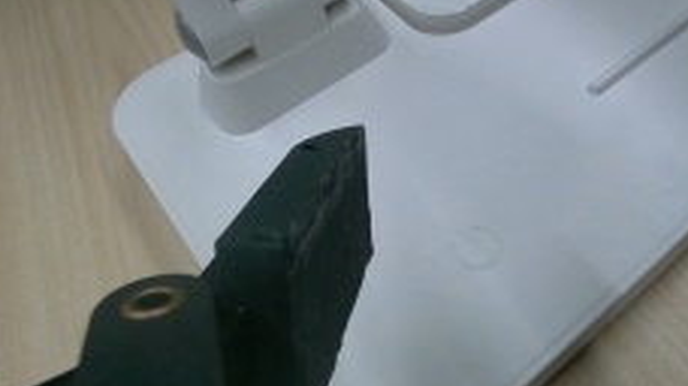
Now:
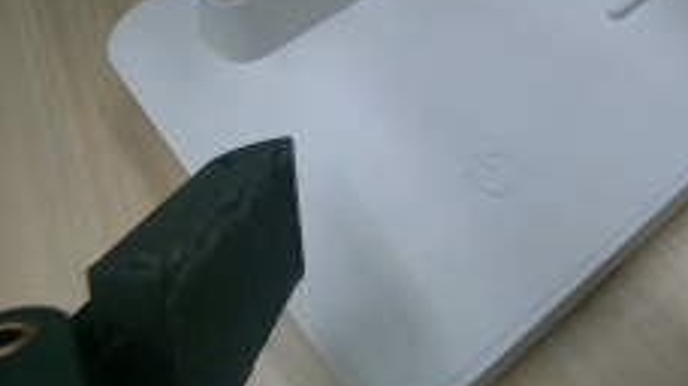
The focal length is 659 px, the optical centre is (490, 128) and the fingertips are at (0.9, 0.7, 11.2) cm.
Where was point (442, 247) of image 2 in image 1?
[427, 319]
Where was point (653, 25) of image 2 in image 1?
[630, 100]
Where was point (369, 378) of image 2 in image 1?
out of view
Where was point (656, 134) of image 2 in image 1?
[631, 208]
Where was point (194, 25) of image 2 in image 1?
[195, 98]
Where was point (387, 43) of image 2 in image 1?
[378, 116]
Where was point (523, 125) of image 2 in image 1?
[504, 198]
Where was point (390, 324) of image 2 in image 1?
out of view
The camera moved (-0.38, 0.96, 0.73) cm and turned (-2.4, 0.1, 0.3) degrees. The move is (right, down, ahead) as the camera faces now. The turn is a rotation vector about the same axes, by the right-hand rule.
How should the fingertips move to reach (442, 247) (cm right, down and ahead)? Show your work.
In image 1: (427, 319)
Lens distortion: small
With the camera's turn undone = (427, 319) rotated by (2.4, -0.1, -0.3) degrees = (427, 290)
Parallax in y = 290 − 247 = 43 px
Pixels from centre = 290 − 128 = 162 px
Depth = (focal length × move down − pixels from centre × move ahead) ÷ parallax = (659 × 0.96 − 162 × 0.73) ÷ 43 = (632.64 − 118.26) ÷ 43 = 514.38 ÷ 43 = 12.0 cm
Right of the camera = (x − centre x) × depth ÷ focal length = (442 − 490) × 12.0 ÷ 659 = -0.9 cm
Down from the camera = (y − centre y) × depth ÷ focal length = (247 − 128) × 12.0 ÷ 659 = 2.2 cm
From the fingertips = (right, down, depth) − fingertips = (-0.9, 2.2, 12.0) − (0.9, 0.7, 11.2) = (-1.8, 1.5, 0.8) cm
Between the fingers? maybe
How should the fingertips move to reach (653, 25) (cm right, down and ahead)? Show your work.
In image 1: (630, 100)
Lens distortion: small
With the camera's turn undone = (630, 100) rotated by (2.4, -0.1, -0.3) degrees = (629, 72)
Parallax in y = 72 − 25 = 47 px
Pixels from centre = 72 − 128 = -56 px
Depth = (focal length × move down − pixels from centre × move ahead) ÷ parallax = (659 × 0.96 − (-56) × 0.73) ÷ 47 = (632.64 − (-40.88)) ÷ 47 = 673.52 ÷ 47 = 14.3 cm
Right of the camera = (x − centre x) × depth ÷ focal length = (653 − 490) × 14.3 ÷ 659 = 3.5 cm
Down from the camera = (y − centre y) × depth ÷ focal length = (25 − 128) × 14.3 ÷ 659 = -2.2 cm
From the fingertips = (right, down, depth) − fingertips = (3.5, -2.2, 14.3) − (0.9, 0.7, 11.2) = (2.6, -2.9, 3.1) cm
Between the fingers? no
